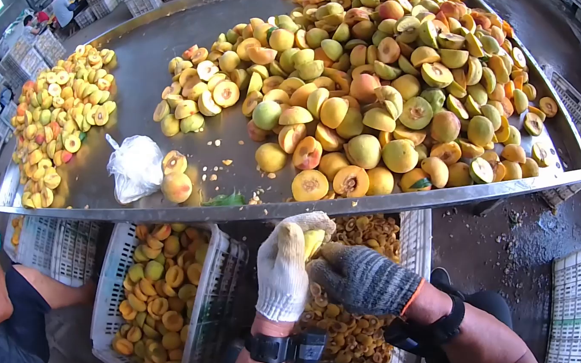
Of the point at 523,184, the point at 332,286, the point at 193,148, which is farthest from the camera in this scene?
the point at 193,148

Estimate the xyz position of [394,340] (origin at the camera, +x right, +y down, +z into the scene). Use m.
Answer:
(0.123, 0.193, 0.256)

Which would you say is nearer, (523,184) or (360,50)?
(523,184)

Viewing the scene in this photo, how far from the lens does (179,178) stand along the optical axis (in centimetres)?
47.4

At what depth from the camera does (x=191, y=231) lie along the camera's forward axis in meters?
0.734

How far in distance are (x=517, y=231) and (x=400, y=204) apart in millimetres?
794

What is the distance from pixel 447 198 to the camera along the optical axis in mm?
375

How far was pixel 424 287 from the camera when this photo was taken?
23.4 cm

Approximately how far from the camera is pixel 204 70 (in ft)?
1.965

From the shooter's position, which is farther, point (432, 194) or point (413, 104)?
point (413, 104)

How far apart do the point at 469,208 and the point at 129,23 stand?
1.878 meters

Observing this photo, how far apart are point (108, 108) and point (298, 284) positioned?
83.1 centimetres

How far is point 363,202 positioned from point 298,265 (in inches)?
7.10

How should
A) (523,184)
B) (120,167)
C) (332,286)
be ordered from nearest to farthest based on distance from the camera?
(332,286)
(523,184)
(120,167)

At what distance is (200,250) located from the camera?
0.682m

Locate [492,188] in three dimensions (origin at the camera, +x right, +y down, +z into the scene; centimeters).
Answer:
(36.0, 1.6, 36.8)

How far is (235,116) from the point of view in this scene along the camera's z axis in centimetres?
59.4

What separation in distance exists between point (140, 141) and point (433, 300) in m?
0.592

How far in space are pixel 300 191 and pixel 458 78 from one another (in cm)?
40.5

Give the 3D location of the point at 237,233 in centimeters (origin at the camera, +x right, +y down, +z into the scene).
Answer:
(-16.6, 16.2, 79.7)

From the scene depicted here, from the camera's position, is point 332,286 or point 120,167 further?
point 120,167

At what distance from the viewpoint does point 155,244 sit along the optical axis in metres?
0.685

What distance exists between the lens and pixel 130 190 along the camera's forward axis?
49.0 cm
